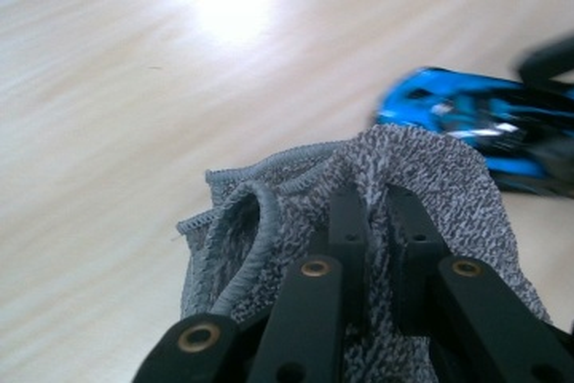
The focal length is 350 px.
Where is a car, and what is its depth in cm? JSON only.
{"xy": [565, 141], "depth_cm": 16.1}
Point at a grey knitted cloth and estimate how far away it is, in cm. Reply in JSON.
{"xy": [412, 163], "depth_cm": 9.1}
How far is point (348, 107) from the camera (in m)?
0.216
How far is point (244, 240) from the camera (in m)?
0.103
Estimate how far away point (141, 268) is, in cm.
17.3
